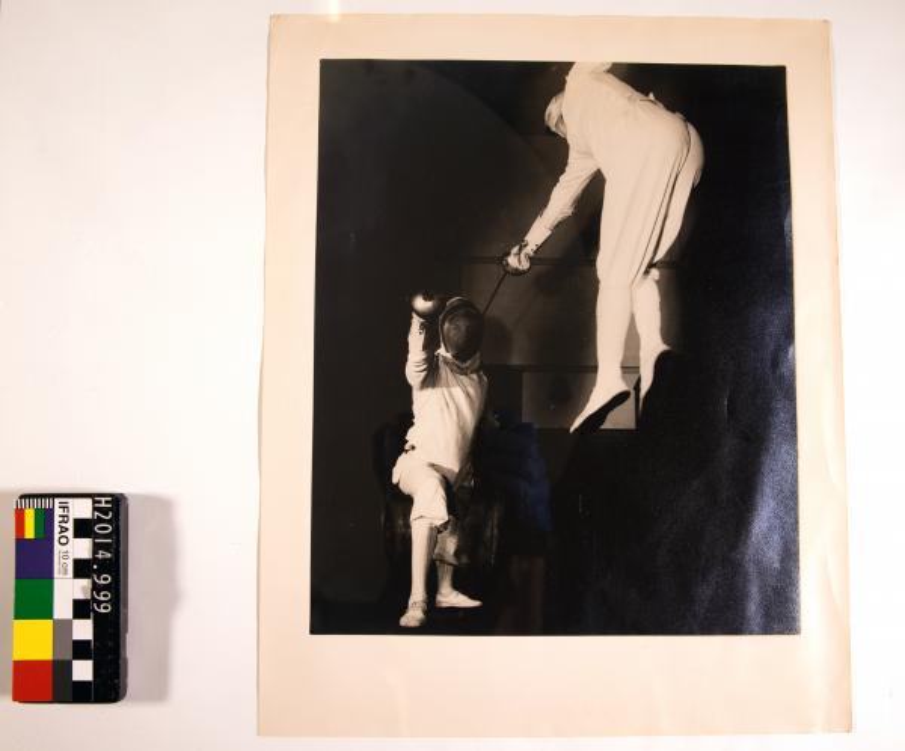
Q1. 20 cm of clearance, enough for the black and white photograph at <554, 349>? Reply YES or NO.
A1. NO

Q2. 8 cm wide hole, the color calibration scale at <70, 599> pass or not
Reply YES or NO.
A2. YES

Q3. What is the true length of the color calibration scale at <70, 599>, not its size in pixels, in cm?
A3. 10.1

